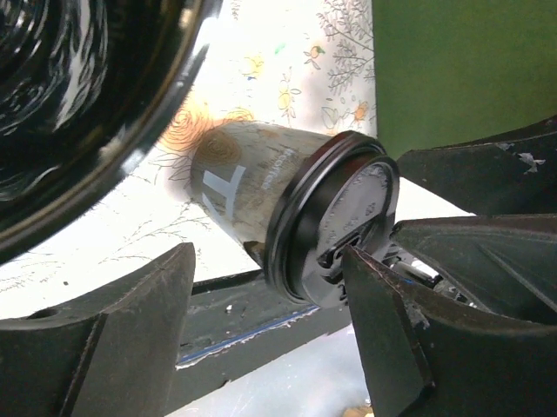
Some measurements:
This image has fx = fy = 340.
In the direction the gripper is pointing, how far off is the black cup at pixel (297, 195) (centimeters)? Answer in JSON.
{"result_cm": 0.8}

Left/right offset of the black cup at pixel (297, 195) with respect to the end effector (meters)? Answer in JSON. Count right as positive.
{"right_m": 0.011}

